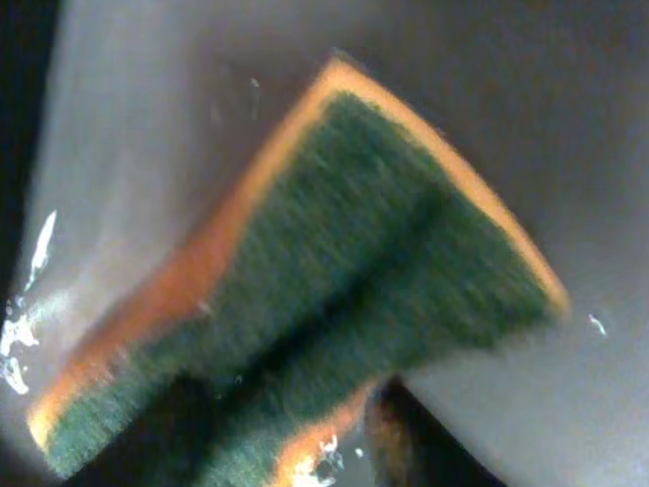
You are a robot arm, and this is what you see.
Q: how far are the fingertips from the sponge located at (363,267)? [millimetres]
30 mm
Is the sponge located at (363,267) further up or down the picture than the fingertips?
up
